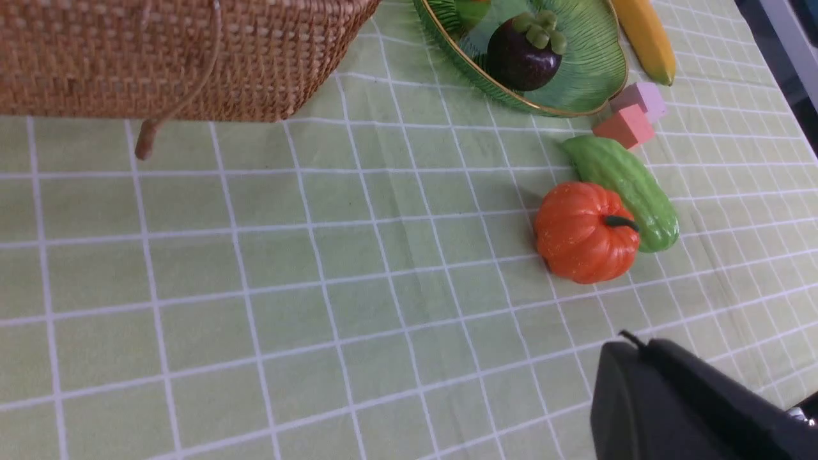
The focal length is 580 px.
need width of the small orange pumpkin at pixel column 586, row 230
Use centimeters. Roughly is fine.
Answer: about 8 cm
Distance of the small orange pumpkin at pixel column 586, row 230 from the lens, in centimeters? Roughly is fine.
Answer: about 43 cm
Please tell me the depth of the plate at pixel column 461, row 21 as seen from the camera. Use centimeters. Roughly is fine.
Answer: about 52 cm
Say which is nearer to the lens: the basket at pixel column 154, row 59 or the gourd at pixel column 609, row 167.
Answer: the basket
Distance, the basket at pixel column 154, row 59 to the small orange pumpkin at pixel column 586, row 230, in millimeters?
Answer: about 302 mm
